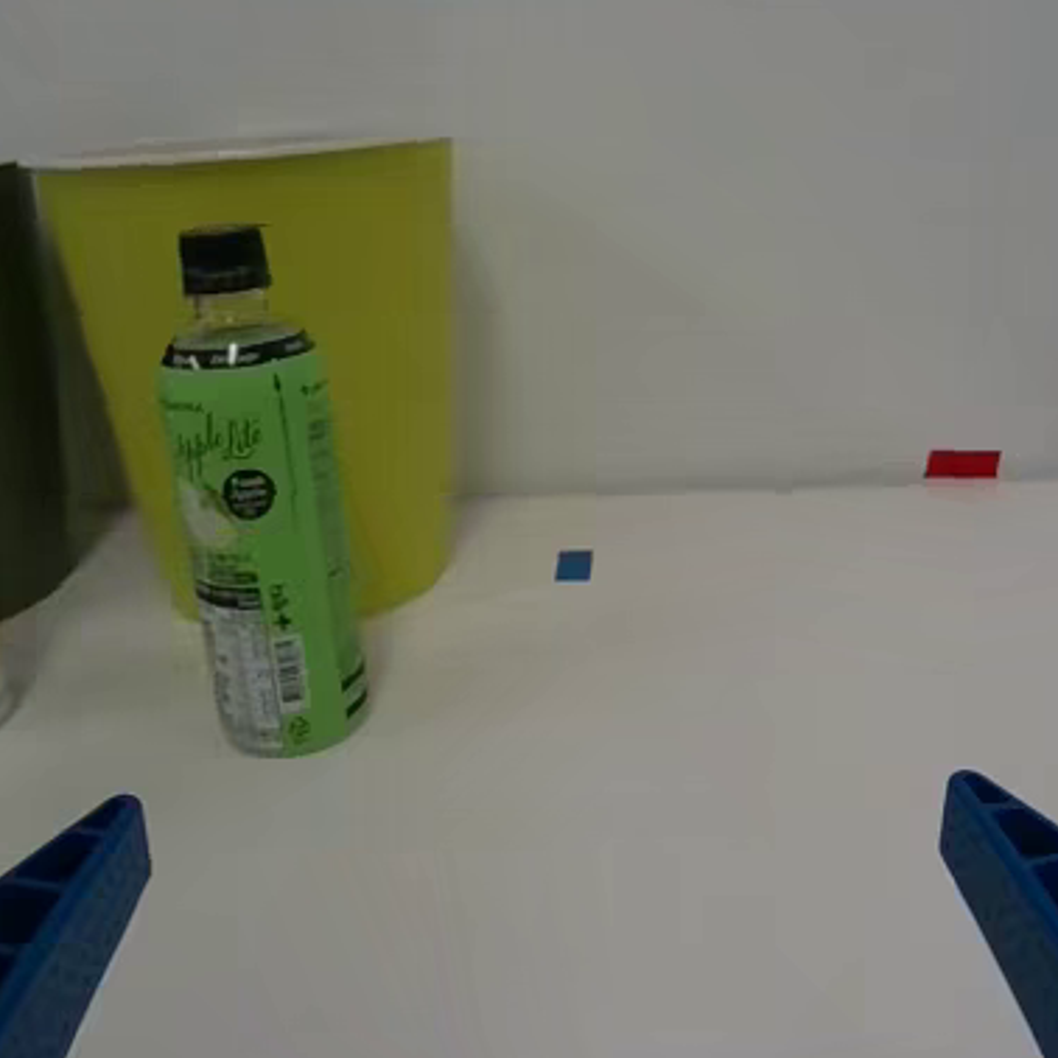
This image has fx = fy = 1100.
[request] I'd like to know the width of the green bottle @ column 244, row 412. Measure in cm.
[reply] 6.0 centimetres.
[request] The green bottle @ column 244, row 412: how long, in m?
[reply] 0.206 metres.
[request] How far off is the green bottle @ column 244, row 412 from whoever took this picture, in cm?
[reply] 38.9 centimetres.
